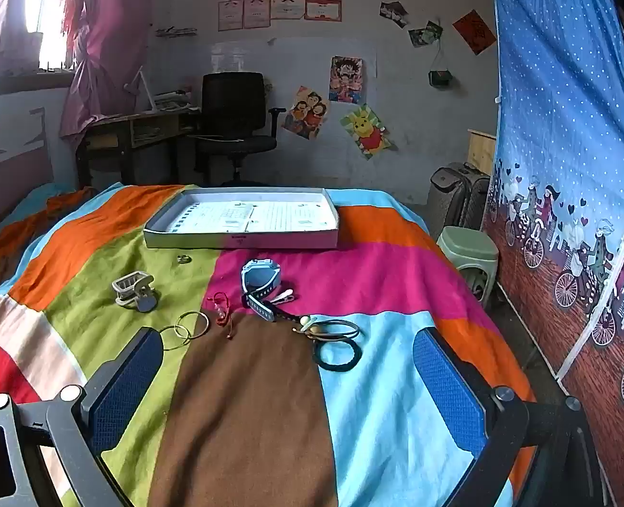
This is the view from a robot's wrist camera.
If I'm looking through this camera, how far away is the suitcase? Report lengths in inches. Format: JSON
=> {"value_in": 49.3}
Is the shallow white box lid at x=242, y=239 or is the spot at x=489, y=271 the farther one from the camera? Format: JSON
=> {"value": "spot at x=489, y=271"}
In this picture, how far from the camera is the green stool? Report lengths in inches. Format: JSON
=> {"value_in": 39.5}
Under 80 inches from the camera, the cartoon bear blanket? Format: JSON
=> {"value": null}
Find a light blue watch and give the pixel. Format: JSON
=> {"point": [260, 282]}
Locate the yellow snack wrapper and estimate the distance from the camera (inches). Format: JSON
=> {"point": null, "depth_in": null}
